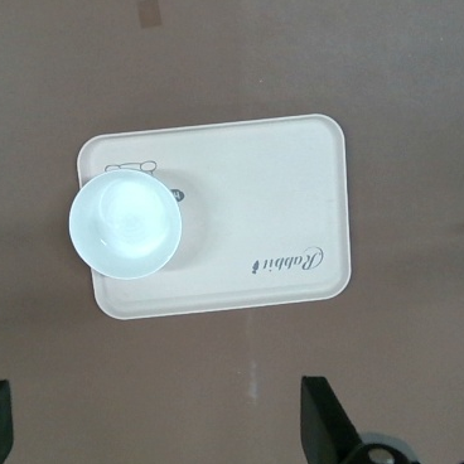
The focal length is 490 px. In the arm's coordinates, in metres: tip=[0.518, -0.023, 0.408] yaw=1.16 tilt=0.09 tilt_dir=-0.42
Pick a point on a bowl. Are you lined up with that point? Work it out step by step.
Bowl: pixel (125, 225)
Where the gripper would land: (180, 194)
Error right in the picture ~ -0.063 m
Error up in the picture ~ -0.032 m
Picture right, in the arm's axes = (cos(yaw), sin(yaw)) = (cos(1.16), sin(1.16)) = (0.399, 0.917)
Picture up, in the arm's axes = (-sin(yaw), cos(yaw)) = (-0.917, 0.399)
Move = error right * picture right + error up * picture up = -0.063 * (0.399, 0.917) + (-0.032) * (-0.917, 0.399) = (0.004, -0.071) m
New position = tip + move = (0.518, -0.023) + (0.004, -0.071) = (0.522, -0.094) m
Length of the move = sqrt(0.004**2 + (-0.071)**2) = 0.071 m
Lined up (within 0.02 m)? 0.071 >= 0.02, so no
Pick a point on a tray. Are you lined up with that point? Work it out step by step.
Tray: pixel (286, 209)
Where the gripper would land: (180, 194)
Error right in the picture ~ 0.125 m
Error up in the picture ~ -0.021 m
Picture right, in the arm's axes = (cos(yaw), sin(yaw)) = (cos(1.16), sin(1.16)) = (0.399, 0.917)
Picture up, in the arm's axes = (-sin(yaw), cos(yaw)) = (-0.917, 0.399)
Move = error right * picture right + error up * picture up = 0.125 * (0.399, 0.917) + (-0.021) * (-0.917, 0.399) = (0.069, 0.106) m
New position = tip + move = (0.518, -0.023) + (0.069, 0.106) = (0.587, 0.083) m
Length of the move = sqrt(0.069**2 + 0.106**2) = 0.126 m
Lined up (within 0.02 m)? 0.126 >= 0.02, so no
